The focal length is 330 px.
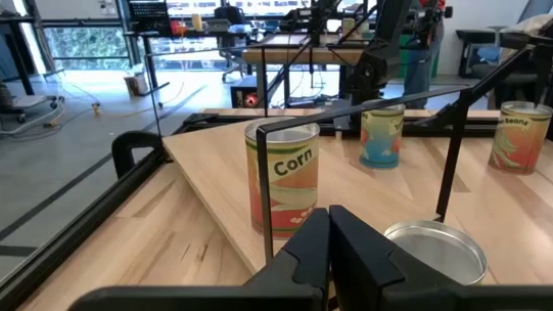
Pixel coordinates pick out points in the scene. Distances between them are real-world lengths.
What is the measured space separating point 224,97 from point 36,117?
6.135 ft

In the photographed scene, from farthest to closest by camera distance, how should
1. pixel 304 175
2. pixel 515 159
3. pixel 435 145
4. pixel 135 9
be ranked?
1. pixel 135 9
2. pixel 435 145
3. pixel 515 159
4. pixel 304 175

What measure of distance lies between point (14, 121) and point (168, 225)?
3.757m

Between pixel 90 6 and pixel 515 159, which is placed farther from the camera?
pixel 90 6

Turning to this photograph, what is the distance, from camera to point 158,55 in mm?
3803

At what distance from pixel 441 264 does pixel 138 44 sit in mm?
4454

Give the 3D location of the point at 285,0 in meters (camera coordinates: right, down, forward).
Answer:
(0.111, -1.755, 3.783)

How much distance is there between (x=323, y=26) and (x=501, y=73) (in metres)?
1.670

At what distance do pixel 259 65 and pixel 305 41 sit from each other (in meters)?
0.337

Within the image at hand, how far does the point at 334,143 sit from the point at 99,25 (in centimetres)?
421.1

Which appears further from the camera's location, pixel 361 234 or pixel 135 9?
pixel 135 9

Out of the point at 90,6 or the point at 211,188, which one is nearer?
the point at 211,188

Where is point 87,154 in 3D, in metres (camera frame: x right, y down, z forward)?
(-1.457, -0.003, 2.636)

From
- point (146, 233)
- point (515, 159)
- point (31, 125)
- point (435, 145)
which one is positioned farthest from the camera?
point (31, 125)

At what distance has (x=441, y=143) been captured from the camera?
24.30 inches

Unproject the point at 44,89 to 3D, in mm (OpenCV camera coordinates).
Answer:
(-2672, -760, 3973)

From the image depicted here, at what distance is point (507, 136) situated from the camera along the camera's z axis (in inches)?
19.67

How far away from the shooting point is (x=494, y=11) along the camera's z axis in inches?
143.98

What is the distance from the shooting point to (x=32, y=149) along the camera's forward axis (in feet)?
9.129

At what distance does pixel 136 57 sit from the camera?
13.554 ft

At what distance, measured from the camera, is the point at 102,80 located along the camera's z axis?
437.4 centimetres

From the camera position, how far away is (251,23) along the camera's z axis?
3.697 meters

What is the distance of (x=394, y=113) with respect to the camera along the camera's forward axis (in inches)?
19.65
